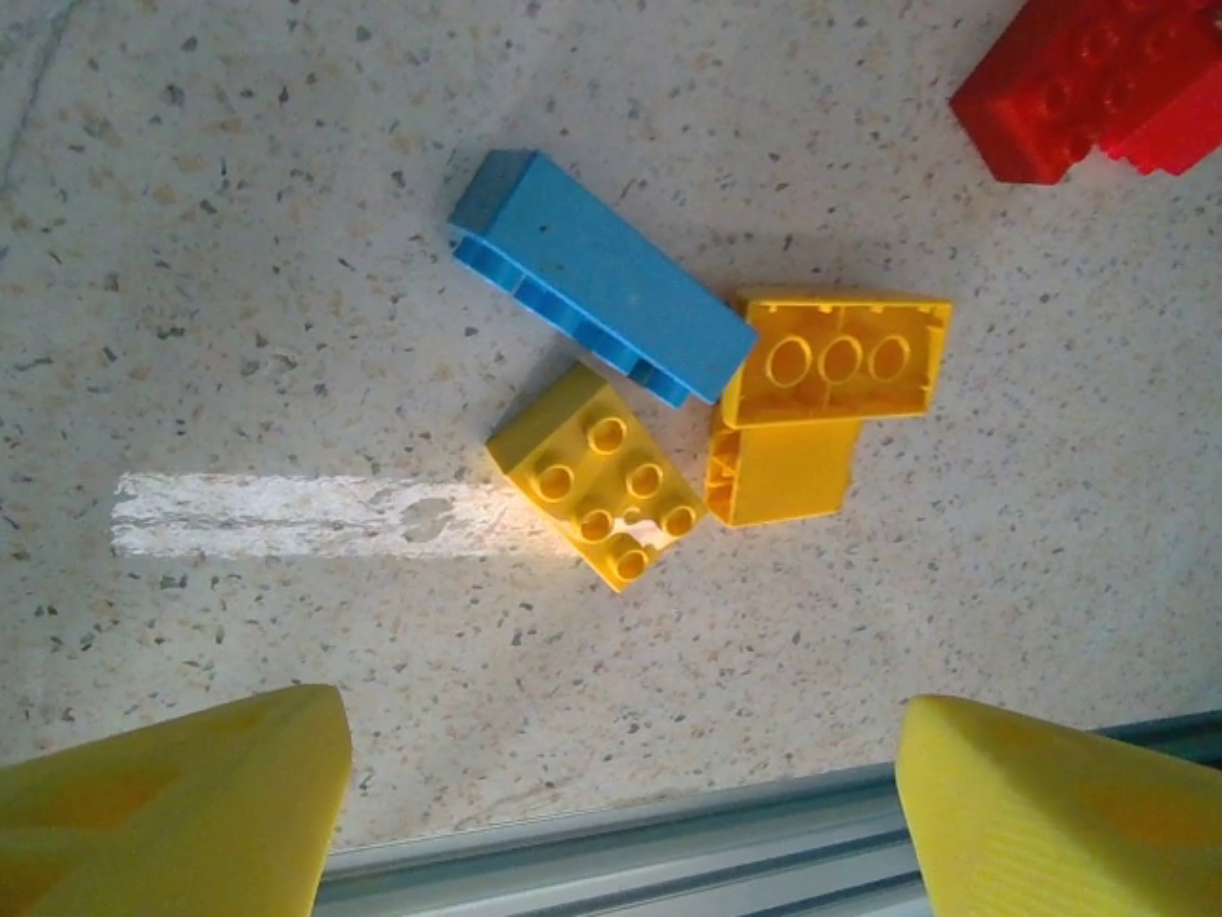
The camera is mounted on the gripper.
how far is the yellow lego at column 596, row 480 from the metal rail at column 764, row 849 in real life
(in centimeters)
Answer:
20.1
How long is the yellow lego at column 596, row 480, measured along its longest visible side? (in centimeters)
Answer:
4.9
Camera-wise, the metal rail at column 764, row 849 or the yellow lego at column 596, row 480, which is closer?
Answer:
yellow lego
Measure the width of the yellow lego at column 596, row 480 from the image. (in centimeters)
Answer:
3.1
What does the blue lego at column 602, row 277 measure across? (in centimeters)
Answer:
2.5
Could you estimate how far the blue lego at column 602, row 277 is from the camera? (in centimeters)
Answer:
14.5
